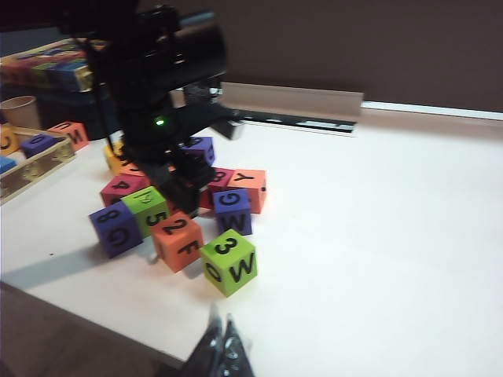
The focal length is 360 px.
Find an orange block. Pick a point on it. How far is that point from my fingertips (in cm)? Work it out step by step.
Where the fingertips would meet: pixel (222, 326), depth ≈ 9.6 cm
Orange block: pixel (177, 236), depth ≈ 46.3 cm
Ahead = object depth - fingertip depth = 46.3 - 9.6 = 36.7 cm
Right of the fingertips ≈ -9.3 cm
Down from the fingertips ≈ 2.6 cm
Total distance = √(ahead² + right² + down²) = √(36.7² + (-9.3)² + 2.6²) = 37.9 cm
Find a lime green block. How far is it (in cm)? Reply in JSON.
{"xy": [229, 259], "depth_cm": 42.1}
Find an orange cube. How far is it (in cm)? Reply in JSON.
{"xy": [74, 129], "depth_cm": 77.9}
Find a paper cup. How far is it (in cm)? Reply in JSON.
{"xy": [20, 110], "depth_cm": 79.7}
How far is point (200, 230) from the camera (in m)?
0.475
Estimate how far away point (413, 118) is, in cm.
80.2
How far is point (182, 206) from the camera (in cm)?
40.2
